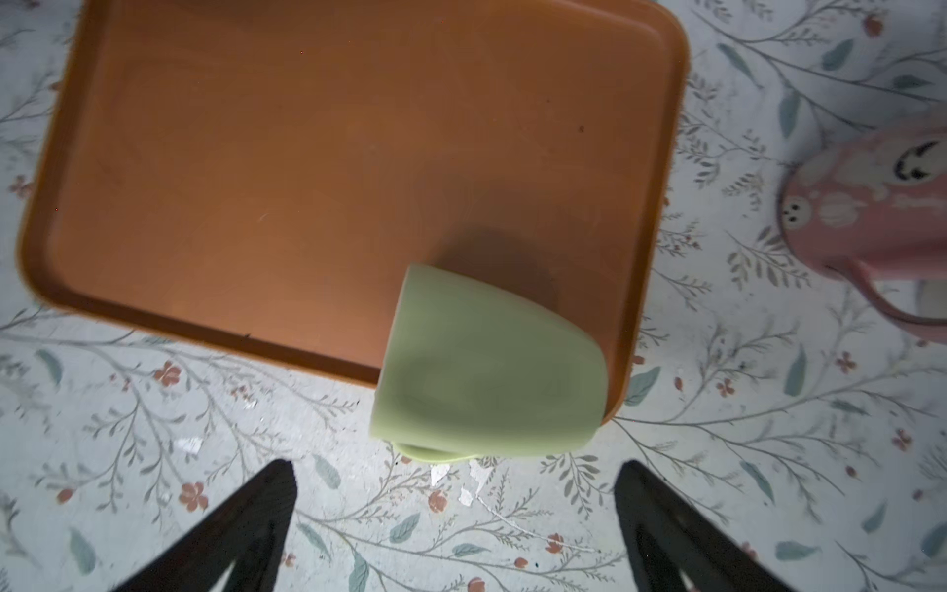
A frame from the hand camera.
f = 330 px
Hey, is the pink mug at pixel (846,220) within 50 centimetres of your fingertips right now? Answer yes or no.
yes
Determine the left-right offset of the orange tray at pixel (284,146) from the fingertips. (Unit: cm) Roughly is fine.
I'd say 12 centimetres left.
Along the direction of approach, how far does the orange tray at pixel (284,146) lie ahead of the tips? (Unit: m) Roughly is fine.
0.17 metres forward.
